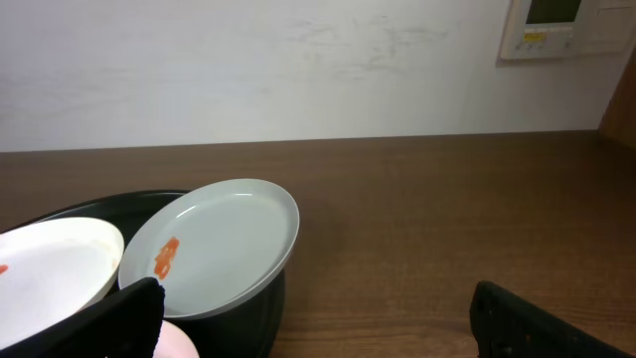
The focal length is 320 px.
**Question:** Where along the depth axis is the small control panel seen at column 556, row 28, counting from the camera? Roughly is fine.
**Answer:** 530 millimetres

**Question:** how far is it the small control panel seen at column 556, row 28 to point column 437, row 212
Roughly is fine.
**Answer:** 397 millimetres

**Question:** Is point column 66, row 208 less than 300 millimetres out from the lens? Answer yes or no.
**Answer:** no

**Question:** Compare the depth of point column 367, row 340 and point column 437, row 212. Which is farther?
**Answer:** point column 437, row 212

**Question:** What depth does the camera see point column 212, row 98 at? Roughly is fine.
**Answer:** 586 millimetres

